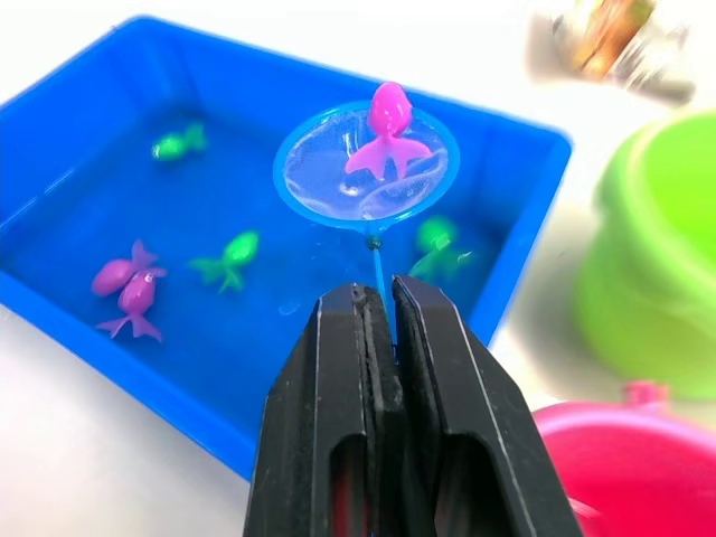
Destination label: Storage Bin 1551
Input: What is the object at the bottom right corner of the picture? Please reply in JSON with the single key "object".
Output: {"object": "pink container"}
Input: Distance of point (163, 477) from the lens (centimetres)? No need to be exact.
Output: 21 cm
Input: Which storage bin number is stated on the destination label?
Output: The destination label states storage bin number 1551.
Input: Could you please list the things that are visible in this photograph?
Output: The photograph shows a blue tray, pink and green toy fish, a small blue net, a black gripper, a green container and a pink container.
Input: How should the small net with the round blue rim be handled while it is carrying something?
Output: It should be kept level and moved slowly so that whatever rests on it does not slide off.
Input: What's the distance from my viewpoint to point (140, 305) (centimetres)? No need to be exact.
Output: 23 cm
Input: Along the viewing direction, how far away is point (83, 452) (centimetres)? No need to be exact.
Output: 22 cm
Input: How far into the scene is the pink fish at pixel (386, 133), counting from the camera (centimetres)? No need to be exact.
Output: 18 cm
